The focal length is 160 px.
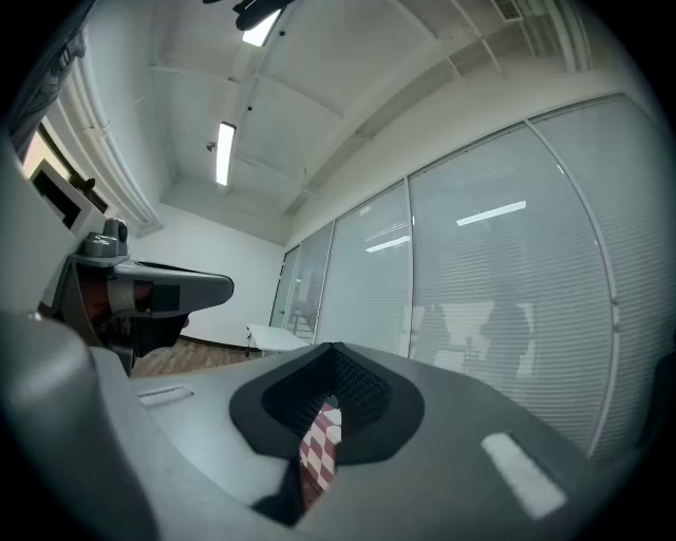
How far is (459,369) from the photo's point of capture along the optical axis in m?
0.59

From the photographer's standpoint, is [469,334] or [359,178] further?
[359,178]

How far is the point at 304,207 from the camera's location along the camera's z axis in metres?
3.17

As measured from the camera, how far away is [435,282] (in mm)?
839

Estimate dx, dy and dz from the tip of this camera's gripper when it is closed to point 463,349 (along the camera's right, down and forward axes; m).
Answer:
(0.616, 0.348, 0.505)

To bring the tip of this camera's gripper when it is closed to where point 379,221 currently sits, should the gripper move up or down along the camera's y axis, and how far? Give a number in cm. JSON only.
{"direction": "up", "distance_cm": 45.7}

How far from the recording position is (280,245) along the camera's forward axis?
332.7cm

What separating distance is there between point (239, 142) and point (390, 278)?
2.78 meters

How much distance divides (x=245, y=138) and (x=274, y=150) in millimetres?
467

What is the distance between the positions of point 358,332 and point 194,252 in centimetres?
313.7

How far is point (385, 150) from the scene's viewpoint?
156.7cm

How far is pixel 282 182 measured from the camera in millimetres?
2709

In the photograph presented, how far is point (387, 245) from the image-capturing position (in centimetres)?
122.0

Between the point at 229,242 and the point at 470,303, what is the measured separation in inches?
138.69

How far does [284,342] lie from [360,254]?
1.12 metres

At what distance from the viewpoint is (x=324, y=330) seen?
1.50 meters

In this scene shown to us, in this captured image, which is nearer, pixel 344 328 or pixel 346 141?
pixel 344 328

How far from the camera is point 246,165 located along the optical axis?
2.27 meters

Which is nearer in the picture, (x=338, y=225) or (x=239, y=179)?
(x=338, y=225)

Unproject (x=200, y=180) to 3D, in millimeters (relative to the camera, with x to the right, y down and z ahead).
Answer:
(-2825, -1778, 2414)

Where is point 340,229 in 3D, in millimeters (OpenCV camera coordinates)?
(26, -434, 1830)

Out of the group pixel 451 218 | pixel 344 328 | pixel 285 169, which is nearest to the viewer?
pixel 451 218

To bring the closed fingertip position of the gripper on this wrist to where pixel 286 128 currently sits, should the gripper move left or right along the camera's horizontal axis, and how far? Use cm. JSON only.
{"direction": "left", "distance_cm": 68.9}

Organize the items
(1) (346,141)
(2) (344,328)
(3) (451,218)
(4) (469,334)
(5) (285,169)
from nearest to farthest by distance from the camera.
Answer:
(4) (469,334)
(3) (451,218)
(2) (344,328)
(1) (346,141)
(5) (285,169)

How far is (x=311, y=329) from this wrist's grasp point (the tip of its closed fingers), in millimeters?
1732

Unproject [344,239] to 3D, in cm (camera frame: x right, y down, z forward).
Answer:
(7.0, -30.0, 170.8)

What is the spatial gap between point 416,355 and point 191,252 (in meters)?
3.58
